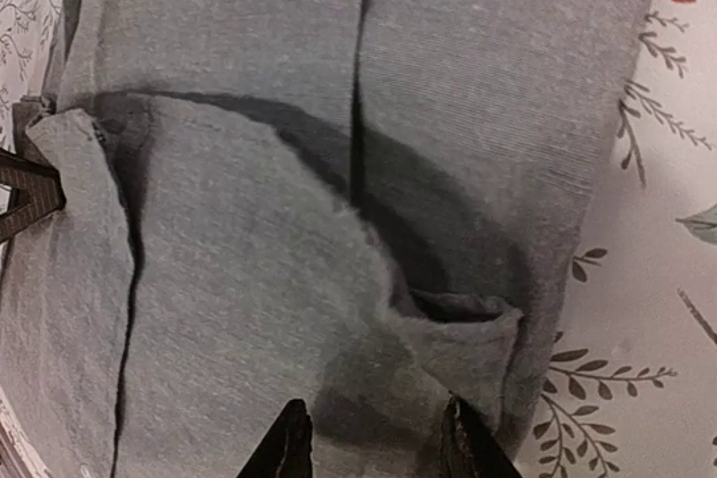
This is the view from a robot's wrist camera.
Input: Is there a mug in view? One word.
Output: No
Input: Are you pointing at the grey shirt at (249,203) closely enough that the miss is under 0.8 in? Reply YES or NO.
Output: NO
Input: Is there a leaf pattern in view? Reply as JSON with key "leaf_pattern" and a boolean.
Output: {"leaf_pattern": true}
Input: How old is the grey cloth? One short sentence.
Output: I can't tell its age from the photo.
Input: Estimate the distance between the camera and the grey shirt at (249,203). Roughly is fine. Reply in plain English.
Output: Roughly 5 in from the viewpoint.
